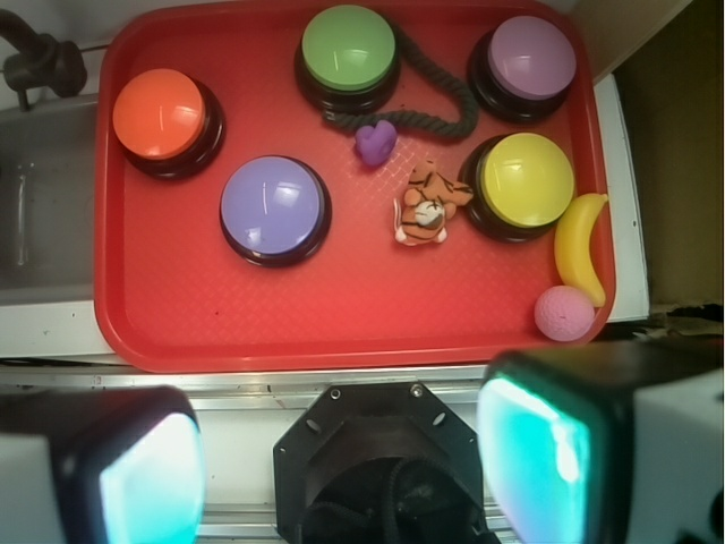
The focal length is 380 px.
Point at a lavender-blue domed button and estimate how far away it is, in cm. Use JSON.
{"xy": [273, 203], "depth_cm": 26.9}
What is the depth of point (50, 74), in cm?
27.4
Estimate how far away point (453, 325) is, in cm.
29.7
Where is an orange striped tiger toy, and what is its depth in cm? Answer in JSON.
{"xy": [427, 203], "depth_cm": 27.1}
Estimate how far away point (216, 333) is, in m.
0.294
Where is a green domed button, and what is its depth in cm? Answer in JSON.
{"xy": [348, 49], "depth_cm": 27.6}
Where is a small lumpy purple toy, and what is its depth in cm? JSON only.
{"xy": [374, 143], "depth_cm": 27.6}
